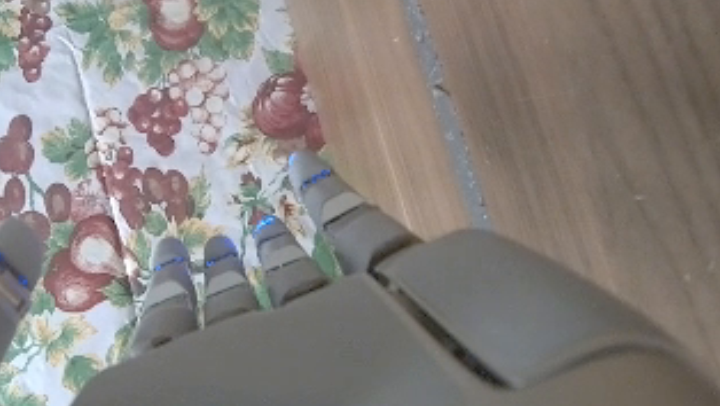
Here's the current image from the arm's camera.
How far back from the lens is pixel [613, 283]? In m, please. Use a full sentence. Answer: The range from the camera to pixel [613, 283] is 0.193 m.
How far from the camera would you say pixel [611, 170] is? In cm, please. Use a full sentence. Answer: From the viewpoint of this photo, pixel [611, 170] is 17.8 cm away.
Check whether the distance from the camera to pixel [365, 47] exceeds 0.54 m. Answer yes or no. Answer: No.
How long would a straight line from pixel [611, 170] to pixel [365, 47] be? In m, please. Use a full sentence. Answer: The direct distance between pixel [611, 170] and pixel [365, 47] works out to 0.194 m.
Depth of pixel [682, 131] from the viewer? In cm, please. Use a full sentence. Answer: Relative to the camera, pixel [682, 131] sits at a depth of 15.3 cm.
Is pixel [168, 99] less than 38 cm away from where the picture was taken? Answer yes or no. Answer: No.
